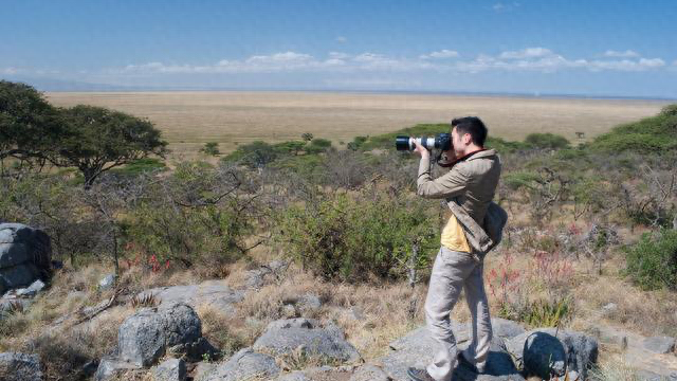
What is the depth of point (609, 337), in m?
5.22
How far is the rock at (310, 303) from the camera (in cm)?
643.4
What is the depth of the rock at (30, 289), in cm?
722.3
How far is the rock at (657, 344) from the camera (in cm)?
504.3
